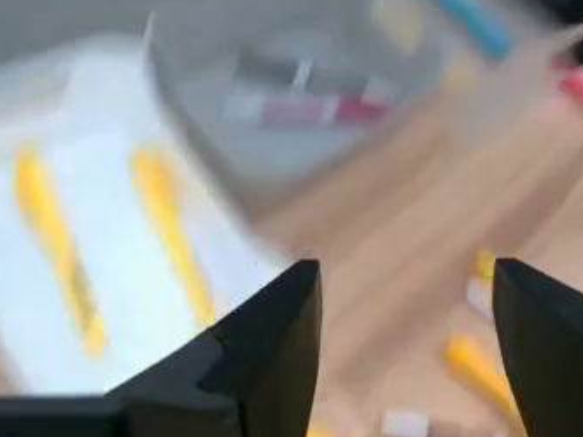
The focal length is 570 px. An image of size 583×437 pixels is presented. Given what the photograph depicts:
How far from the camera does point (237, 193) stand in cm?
41.9

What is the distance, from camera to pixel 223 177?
0.423m

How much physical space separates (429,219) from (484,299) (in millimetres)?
76

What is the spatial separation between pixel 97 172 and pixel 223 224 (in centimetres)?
10.3

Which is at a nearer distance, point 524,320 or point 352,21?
point 524,320

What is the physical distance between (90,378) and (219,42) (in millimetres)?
250

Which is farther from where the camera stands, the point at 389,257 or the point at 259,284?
the point at 389,257

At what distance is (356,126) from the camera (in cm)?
46.6

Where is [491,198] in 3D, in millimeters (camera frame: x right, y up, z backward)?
(172, 17, -472)

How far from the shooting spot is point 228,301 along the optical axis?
38.8cm

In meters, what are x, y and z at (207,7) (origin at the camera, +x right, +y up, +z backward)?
(-0.057, 0.146, -0.393)

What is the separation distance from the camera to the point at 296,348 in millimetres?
82

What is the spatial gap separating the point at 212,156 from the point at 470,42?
287 mm

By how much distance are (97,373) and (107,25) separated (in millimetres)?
1280

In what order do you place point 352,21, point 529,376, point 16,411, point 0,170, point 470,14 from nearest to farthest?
point 16,411, point 529,376, point 0,170, point 352,21, point 470,14

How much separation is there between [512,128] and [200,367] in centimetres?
50.1

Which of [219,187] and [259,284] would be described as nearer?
[259,284]

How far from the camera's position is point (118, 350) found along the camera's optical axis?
1.195 ft

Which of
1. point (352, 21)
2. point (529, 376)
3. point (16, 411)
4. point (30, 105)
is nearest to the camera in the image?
point (16, 411)

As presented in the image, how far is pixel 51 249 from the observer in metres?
0.374

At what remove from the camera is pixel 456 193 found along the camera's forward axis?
46.6 cm

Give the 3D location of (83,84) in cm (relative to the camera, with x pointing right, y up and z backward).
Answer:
(-12.9, 8.4, -36.8)

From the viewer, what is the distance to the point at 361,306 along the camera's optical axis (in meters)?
0.410
